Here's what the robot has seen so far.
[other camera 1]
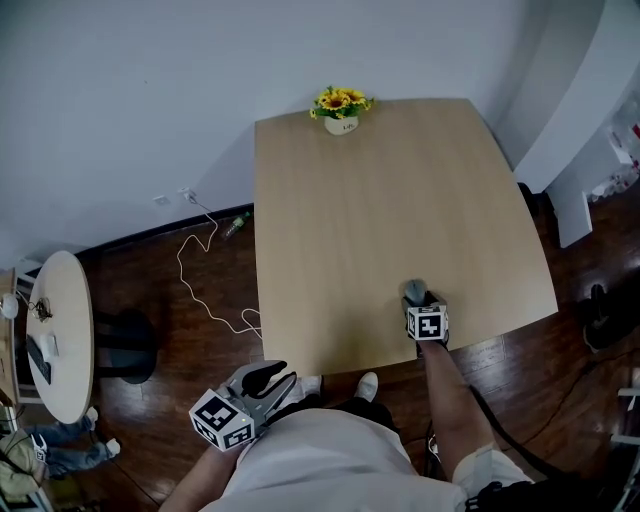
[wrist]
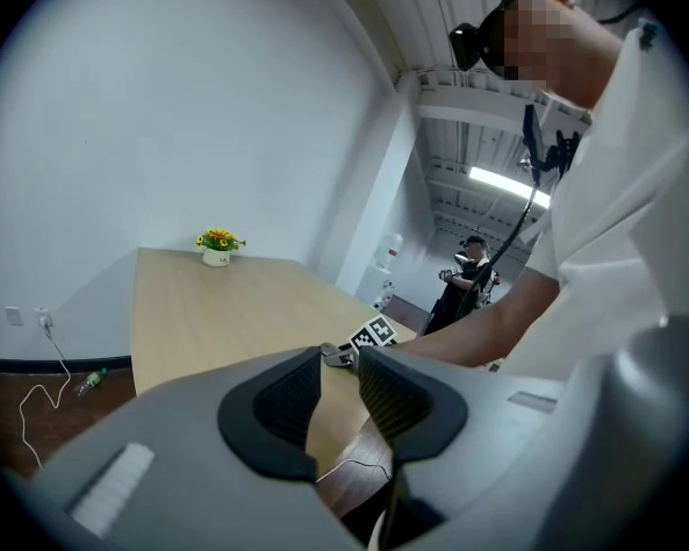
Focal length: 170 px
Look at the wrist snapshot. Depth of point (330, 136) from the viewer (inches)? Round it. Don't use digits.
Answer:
Forty-one inches
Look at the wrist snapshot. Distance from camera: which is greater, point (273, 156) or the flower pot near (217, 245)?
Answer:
Point (273, 156)
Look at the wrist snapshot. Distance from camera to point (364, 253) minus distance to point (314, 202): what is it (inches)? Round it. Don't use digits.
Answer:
Eighteen inches
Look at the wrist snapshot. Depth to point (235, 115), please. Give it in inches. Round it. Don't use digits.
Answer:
Twenty-two inches
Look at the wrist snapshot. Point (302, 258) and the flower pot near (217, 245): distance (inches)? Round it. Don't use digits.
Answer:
Thirty inches
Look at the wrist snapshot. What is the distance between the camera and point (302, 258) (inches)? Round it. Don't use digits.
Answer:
Fifty-five inches
